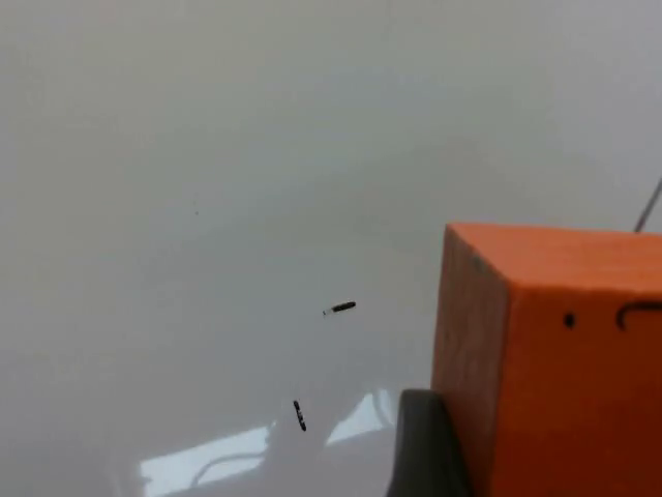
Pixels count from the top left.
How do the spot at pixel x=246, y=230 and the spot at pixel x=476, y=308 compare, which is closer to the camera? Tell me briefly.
the spot at pixel x=476, y=308
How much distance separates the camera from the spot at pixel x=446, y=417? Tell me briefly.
About 10.3 centimetres from the camera.
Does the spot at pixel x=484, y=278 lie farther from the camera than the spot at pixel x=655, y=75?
No
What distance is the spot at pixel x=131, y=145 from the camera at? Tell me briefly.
Roughly 24.2 centimetres from the viewpoint.
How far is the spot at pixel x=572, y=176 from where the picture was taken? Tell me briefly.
Approximately 25.4 centimetres.
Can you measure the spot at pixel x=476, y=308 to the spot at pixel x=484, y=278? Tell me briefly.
Best guess: 0.6 centimetres.
